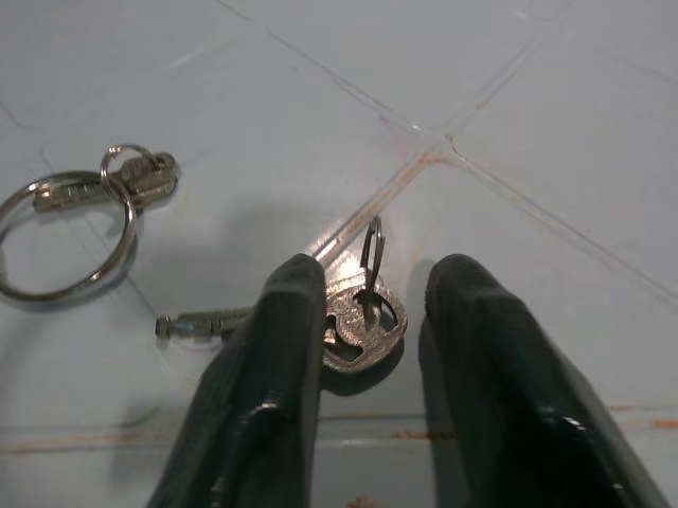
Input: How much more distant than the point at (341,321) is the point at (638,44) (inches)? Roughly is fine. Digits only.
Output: 3
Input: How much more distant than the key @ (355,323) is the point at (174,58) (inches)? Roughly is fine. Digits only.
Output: 3
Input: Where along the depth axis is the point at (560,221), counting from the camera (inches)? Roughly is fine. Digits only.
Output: 5
